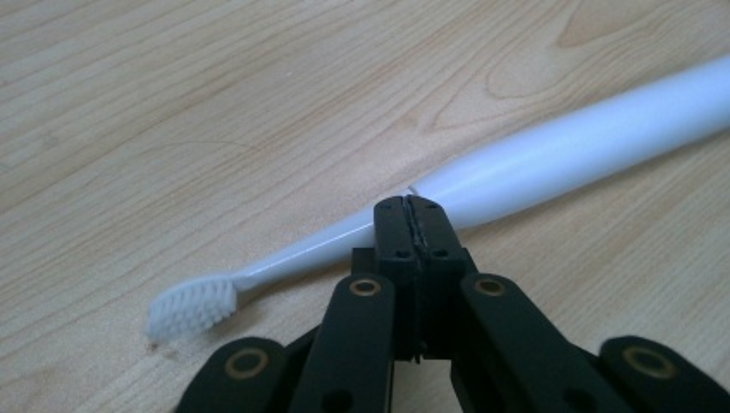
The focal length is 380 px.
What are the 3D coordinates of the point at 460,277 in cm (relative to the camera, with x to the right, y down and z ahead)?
(1.9, 1.5, 7.6)

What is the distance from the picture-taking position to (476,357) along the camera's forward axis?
6.7cm

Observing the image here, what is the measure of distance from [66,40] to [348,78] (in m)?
0.109

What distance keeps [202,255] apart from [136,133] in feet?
0.171

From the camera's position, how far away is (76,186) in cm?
12.4

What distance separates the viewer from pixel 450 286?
0.076m

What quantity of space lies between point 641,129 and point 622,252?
0.140 feet

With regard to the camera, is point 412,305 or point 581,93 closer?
point 412,305

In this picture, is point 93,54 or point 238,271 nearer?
point 238,271

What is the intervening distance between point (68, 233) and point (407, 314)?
11.3 centimetres

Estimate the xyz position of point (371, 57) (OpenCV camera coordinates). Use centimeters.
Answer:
(0.2, -6.0, 14.9)

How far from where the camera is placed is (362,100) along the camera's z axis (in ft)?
0.466

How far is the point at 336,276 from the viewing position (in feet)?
0.387

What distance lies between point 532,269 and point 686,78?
93 millimetres

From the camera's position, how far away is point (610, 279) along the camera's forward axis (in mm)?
127

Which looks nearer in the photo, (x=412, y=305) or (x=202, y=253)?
(x=412, y=305)

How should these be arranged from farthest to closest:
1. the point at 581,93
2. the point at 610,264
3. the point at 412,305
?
the point at 581,93 → the point at 610,264 → the point at 412,305

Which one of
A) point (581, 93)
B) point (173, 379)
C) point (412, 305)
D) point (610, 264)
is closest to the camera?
point (412, 305)

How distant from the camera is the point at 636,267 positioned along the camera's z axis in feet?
0.422

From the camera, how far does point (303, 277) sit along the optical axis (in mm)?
120

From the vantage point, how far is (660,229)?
134 mm

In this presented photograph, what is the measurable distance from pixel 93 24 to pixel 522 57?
172 mm

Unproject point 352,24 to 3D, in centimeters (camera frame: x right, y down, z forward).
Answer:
(-0.6, -7.5, 15.3)
